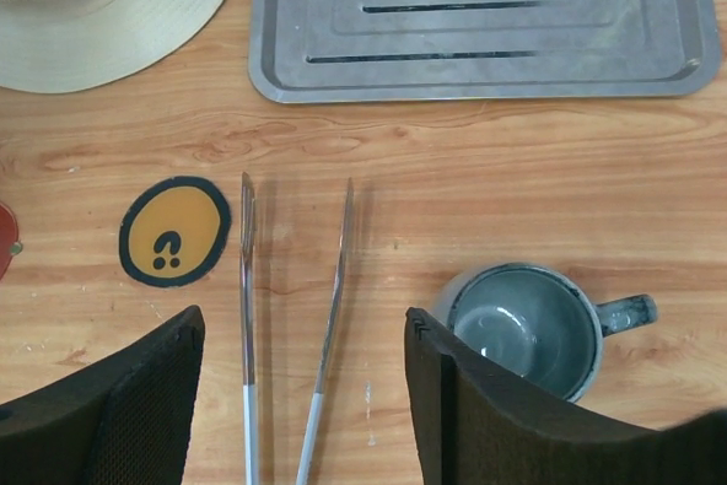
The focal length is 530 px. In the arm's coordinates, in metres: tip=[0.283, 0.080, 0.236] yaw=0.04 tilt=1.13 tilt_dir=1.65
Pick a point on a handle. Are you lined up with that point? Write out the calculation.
Handle: at (625, 313)
Spot straight below the gripper: (350, 365)
Error right in the image ≈ 0.152 m
Error up in the image ≈ 0.022 m
Image right, in the arm's axes = (cos(yaw), sin(yaw)) = (cos(0.04), sin(0.04)) = (0.999, 0.040)
Image up, in the arm's axes = (-sin(yaw), cos(yaw)) = (-0.040, 0.999)
Move = error right * image right + error up * image up = 0.152 * (0.999, 0.040) + 0.022 * (-0.040, 0.999) = (0.151, 0.028) m
Target = tip + move = (0.283, 0.080) + (0.151, 0.028) = (0.434, 0.108) m
Distance to move = sqrt(0.151^2 + 0.028^2) = 0.154 m
Lined up (within 0.02 m)? 0.154 >= 0.02, so no
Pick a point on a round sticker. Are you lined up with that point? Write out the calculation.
Round sticker: at (173, 231)
Spot straight below the gripper: (350, 365)
Error right in the image ≈ -0.132 m
Error up in the image ≈ 0.100 m
Image right, in the arm's axes = (cos(yaw), sin(yaw)) = (cos(0.04), sin(0.04)) = (0.999, 0.040)
Image up, in the arm's axes = (-sin(yaw), cos(yaw)) = (-0.040, 0.999)
Move = error right * image right + error up * image up = -0.132 * (0.999, 0.040) + 0.100 * (-0.040, 0.999) = (-0.136, 0.095) m
Target = tip + move = (0.283, 0.080) + (-0.136, 0.095) = (0.147, 0.175) m
Distance to move = sqrt((-0.136)^2 + 0.095^2) = 0.166 m
Lined up (within 0.02 m)? 0.166 >= 0.02, so no
